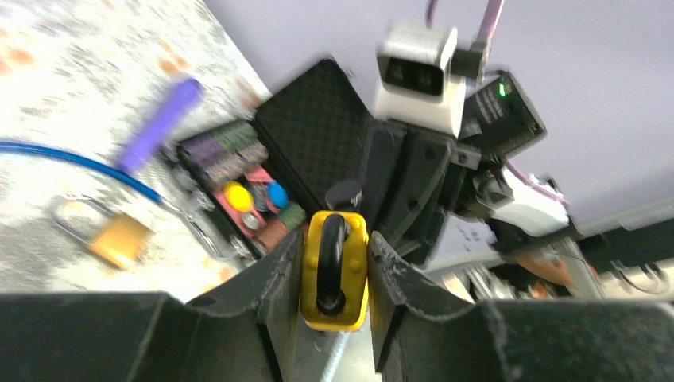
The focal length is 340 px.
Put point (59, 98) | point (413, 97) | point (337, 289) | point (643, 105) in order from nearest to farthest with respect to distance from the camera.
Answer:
point (337, 289) → point (413, 97) → point (59, 98) → point (643, 105)

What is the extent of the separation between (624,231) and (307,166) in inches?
32.53

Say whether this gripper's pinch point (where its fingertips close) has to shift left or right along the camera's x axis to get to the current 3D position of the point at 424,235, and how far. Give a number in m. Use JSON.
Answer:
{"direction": "right", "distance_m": 0.063}

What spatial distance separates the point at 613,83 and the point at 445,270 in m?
0.536

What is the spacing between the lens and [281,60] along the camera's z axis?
865 mm

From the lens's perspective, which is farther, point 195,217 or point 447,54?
point 195,217

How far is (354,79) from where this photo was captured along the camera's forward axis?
82.7 cm

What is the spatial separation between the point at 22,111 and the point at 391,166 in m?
0.488

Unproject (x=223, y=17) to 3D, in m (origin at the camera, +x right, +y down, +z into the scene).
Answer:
(-0.291, -0.449, 0.859)

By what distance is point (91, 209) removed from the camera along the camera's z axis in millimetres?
438

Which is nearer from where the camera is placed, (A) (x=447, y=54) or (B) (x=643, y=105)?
(A) (x=447, y=54)

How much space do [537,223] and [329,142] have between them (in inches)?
16.50

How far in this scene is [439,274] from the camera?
87.2cm

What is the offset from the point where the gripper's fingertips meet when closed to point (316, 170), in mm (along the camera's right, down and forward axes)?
(-45, -70, 589)

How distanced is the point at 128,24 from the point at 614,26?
0.892 meters

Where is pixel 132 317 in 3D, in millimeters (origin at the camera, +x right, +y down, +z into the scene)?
(-20, 12, 33)

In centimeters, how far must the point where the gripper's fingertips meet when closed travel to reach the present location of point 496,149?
19.1

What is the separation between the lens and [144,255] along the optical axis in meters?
0.464

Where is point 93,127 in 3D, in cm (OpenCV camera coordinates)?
(-35.2, -9.6, 48.6)

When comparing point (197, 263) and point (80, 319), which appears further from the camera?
point (197, 263)

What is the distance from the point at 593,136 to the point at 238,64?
81.0 centimetres

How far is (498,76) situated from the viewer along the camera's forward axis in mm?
266

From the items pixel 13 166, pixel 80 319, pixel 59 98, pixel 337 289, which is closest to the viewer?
pixel 80 319

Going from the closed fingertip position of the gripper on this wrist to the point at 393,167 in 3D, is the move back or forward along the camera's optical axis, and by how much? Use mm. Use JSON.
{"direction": "forward", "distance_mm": 70}

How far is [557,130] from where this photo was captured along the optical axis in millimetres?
735

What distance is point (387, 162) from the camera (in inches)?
8.65

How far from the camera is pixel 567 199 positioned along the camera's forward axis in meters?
0.793
